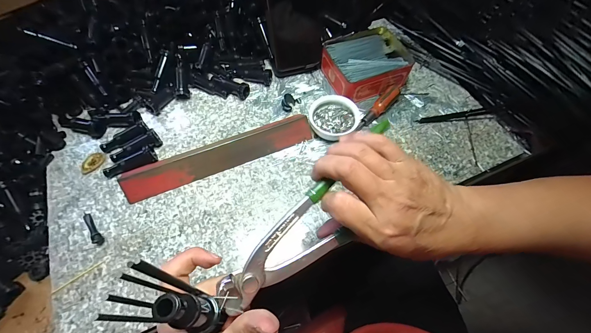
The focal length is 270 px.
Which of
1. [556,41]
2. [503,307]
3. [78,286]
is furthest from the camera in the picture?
[503,307]

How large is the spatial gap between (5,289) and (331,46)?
0.53m

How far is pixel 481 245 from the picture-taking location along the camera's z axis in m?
0.22

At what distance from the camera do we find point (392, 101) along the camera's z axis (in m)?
0.43

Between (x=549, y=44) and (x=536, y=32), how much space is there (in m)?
0.03

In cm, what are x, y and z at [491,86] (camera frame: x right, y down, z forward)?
(31.7, -13.0, 44.4)

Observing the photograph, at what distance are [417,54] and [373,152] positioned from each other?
380 millimetres

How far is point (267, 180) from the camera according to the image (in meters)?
0.38

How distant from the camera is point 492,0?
1.480ft

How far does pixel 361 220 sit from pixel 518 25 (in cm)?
46.3

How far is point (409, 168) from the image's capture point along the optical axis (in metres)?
0.21

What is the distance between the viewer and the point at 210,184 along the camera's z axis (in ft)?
1.22

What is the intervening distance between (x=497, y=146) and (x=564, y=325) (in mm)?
902

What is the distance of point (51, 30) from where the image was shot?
421 millimetres

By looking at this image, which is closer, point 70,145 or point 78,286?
point 78,286

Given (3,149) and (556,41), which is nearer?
(3,149)

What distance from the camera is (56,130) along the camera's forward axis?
16.03 inches

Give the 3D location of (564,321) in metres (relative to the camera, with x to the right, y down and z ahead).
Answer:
(0.856, 0.494, 0.872)

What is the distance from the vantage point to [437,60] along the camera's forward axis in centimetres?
48.3

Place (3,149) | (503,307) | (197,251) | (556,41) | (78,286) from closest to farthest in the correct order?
(197,251)
(78,286)
(3,149)
(556,41)
(503,307)

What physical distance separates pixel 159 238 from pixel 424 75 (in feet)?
1.61

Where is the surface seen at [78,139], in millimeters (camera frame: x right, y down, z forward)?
(-322, -40, 406)

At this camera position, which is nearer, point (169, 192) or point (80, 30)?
point (169, 192)
